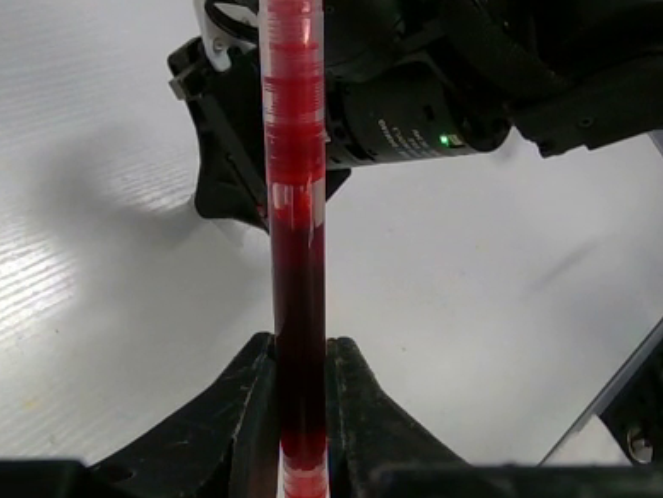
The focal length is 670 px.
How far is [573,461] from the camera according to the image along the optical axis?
47.9cm

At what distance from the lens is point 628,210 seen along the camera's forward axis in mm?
647

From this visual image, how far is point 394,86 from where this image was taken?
0.244m

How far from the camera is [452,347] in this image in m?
0.465

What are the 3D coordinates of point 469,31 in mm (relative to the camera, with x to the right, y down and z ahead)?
(43, -68, 211)

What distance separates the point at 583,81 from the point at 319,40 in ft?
0.441

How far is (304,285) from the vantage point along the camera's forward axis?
116mm

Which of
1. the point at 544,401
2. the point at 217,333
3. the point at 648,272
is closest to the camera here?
the point at 217,333

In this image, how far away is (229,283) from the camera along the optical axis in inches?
15.60

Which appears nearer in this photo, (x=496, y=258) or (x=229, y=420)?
(x=229, y=420)

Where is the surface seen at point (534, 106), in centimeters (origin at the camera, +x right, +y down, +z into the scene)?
(6.6, -4.6, 22.0)

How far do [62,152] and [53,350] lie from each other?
115mm

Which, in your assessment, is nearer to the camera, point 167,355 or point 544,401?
point 167,355

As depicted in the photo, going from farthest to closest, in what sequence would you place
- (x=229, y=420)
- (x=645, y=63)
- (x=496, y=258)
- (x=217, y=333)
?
(x=496, y=258) → (x=217, y=333) → (x=645, y=63) → (x=229, y=420)

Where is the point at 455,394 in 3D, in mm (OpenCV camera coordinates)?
(84, 99, 449)

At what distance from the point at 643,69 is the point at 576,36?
0.022m

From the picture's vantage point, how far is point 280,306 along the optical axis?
0.392ft

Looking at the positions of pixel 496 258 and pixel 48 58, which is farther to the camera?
pixel 496 258

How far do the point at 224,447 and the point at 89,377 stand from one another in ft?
0.907

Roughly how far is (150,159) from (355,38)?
0.219m

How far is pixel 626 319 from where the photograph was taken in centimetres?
57.7

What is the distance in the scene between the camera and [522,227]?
0.554 metres

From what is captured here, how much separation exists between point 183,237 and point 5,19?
164mm
